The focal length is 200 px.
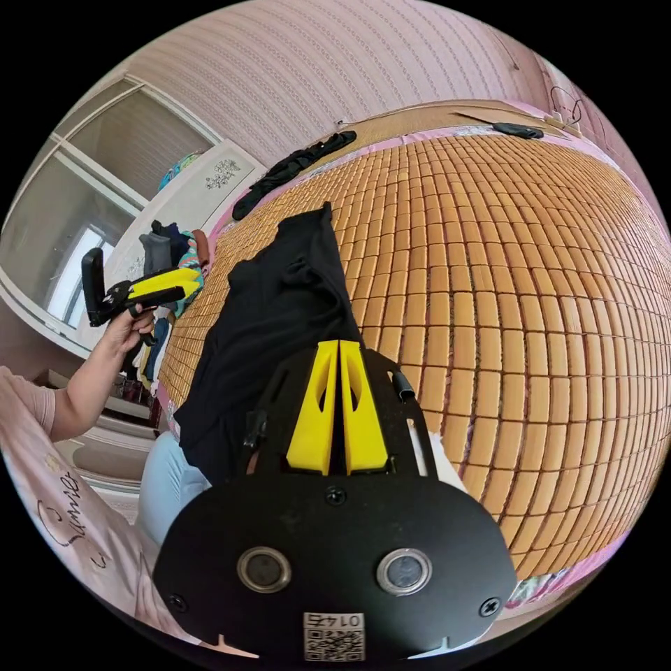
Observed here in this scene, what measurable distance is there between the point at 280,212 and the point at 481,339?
1.857 feet

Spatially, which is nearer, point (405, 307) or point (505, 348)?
point (505, 348)

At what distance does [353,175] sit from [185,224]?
1068 mm

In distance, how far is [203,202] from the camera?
2.815ft

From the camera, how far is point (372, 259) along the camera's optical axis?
0.759 feet

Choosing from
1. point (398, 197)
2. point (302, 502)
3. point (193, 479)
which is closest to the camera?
point (302, 502)

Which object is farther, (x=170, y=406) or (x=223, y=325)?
(x=170, y=406)

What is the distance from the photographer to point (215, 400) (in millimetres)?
264

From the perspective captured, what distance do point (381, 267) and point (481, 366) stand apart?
0.154 metres

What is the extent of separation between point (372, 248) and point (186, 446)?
452mm

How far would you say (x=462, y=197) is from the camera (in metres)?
0.188

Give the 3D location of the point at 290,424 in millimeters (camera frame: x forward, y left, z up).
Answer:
(68, 17, -31)

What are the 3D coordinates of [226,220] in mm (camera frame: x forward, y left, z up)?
(887, 627, 692)

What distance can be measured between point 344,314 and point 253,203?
0.851m

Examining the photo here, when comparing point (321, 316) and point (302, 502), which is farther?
point (321, 316)

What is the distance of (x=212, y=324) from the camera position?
1.278ft

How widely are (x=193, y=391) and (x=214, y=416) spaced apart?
110mm

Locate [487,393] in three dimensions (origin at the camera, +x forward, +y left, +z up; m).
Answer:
(0.116, -0.111, -0.038)

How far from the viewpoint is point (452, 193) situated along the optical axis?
198 millimetres

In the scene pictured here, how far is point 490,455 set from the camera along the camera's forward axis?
0.098 meters

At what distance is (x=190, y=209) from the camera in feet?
2.649

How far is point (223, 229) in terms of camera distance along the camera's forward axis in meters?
0.861

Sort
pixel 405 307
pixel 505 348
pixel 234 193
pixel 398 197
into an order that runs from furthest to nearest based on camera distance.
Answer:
pixel 234 193 → pixel 398 197 → pixel 405 307 → pixel 505 348
